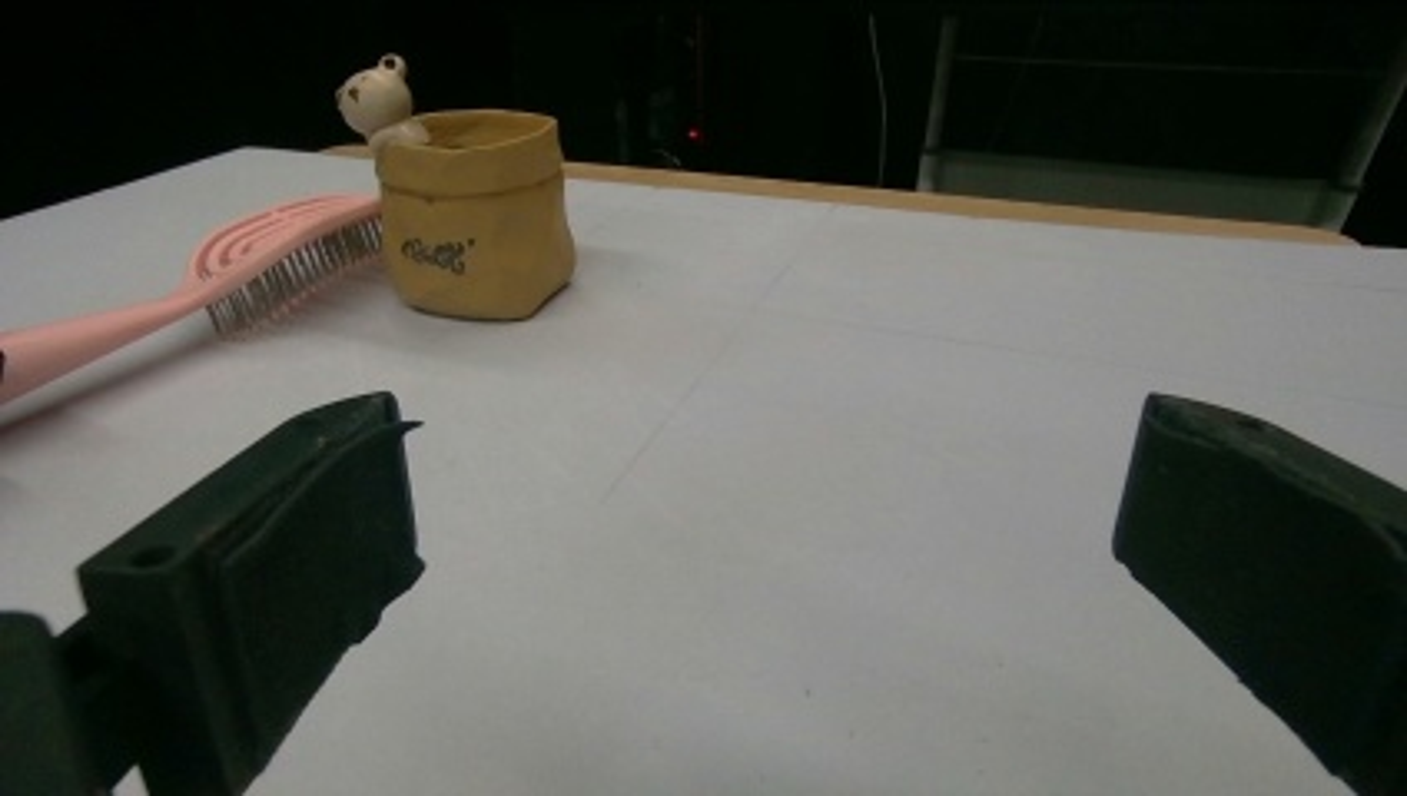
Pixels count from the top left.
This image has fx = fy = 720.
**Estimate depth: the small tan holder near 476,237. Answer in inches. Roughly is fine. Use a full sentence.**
The camera is separated from the small tan holder near 476,237 by 12 inches.

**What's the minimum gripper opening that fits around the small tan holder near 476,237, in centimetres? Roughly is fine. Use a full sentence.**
Side to side, the width of the small tan holder near 476,237 is about 8 centimetres.

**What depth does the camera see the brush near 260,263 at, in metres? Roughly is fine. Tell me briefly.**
The depth of the brush near 260,263 is 0.32 metres.

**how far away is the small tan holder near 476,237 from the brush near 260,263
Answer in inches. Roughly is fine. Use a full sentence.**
As the crow flies, the brush near 260,263 to the small tan holder near 476,237 is 4 inches.

